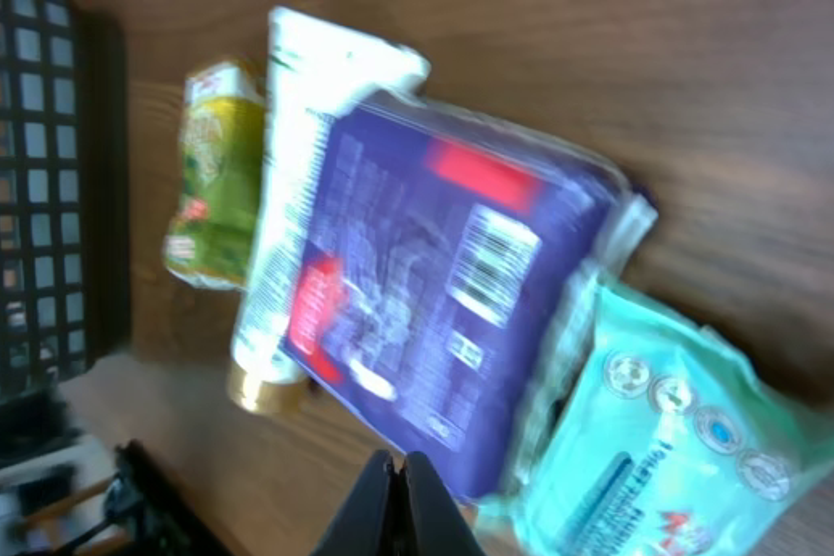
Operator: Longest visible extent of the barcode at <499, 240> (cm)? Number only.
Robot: 3.3
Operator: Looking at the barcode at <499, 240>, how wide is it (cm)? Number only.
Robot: 2.3
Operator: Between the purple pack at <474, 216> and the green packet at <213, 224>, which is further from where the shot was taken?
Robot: green packet
